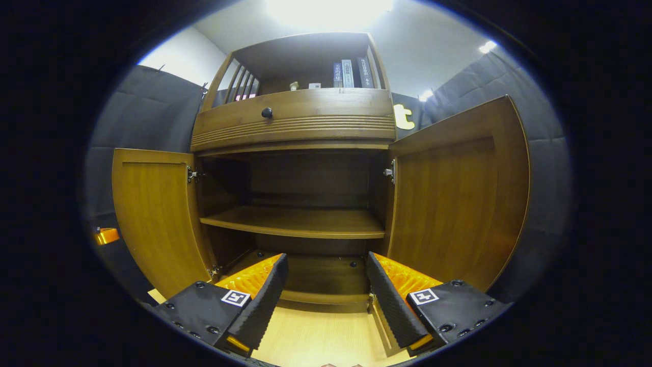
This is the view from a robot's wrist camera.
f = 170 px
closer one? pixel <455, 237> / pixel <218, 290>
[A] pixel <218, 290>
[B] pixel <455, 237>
A
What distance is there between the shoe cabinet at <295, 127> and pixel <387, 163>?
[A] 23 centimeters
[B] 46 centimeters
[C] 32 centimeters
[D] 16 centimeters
A
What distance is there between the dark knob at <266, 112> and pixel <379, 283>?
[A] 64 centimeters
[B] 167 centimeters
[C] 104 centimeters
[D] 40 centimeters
D
